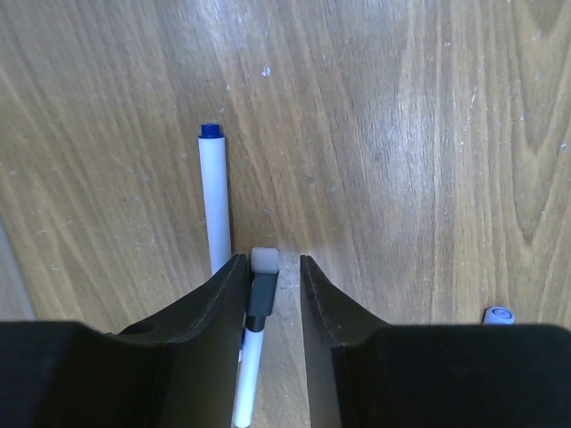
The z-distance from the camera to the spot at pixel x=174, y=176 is 5.7 in.
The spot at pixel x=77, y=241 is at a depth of 6.0 in.
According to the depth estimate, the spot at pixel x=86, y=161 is 5.5 in from the camera.
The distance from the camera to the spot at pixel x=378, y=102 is 5.4 in.
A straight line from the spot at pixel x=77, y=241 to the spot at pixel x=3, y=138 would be 1.9 in long.
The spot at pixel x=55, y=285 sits 6.3 in from the camera.
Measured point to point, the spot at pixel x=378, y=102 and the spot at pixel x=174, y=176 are 3.5 in apart.
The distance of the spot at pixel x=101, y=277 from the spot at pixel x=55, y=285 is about 0.9 in.
